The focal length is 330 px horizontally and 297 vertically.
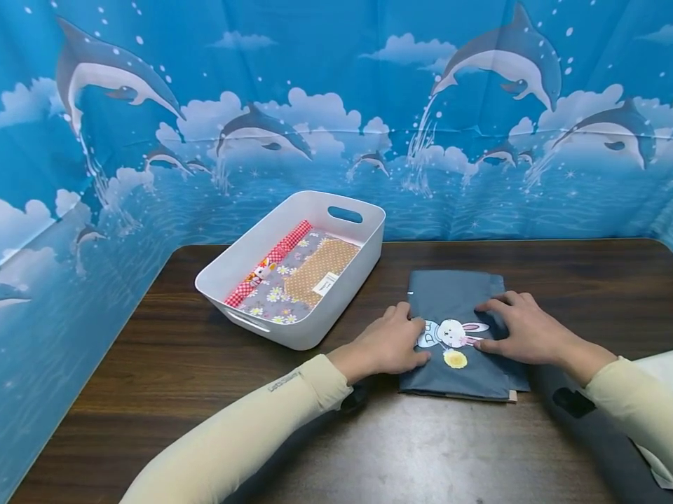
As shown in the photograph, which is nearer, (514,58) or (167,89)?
(514,58)

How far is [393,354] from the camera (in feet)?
1.330

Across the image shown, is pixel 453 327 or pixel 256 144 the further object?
pixel 256 144

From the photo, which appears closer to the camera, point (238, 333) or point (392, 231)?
point (238, 333)

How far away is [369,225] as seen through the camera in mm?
651

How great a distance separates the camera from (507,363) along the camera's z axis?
1.528ft

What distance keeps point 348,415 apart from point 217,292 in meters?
0.294

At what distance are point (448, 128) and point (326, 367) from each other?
45.4 centimetres

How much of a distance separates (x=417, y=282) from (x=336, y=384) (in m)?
0.286

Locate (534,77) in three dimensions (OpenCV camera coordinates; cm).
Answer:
(28.4, -27.9, 45.3)

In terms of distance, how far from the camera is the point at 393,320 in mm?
455

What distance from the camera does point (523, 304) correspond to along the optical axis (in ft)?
1.496

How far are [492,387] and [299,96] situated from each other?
0.551m

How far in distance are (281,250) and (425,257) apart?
0.304 m

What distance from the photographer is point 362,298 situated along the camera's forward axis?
595mm

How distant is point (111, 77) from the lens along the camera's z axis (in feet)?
1.669

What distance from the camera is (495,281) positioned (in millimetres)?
568

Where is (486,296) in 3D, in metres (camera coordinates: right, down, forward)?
(0.256, 0.084, 0.551)

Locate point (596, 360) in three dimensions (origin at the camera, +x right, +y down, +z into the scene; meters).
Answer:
(0.283, 0.132, 0.342)

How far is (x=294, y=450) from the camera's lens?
43.0 centimetres

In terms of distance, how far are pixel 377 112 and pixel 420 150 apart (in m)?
0.106

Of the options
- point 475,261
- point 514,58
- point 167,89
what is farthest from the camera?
point 475,261

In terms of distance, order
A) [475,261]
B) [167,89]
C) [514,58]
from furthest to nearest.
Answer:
[475,261], [167,89], [514,58]
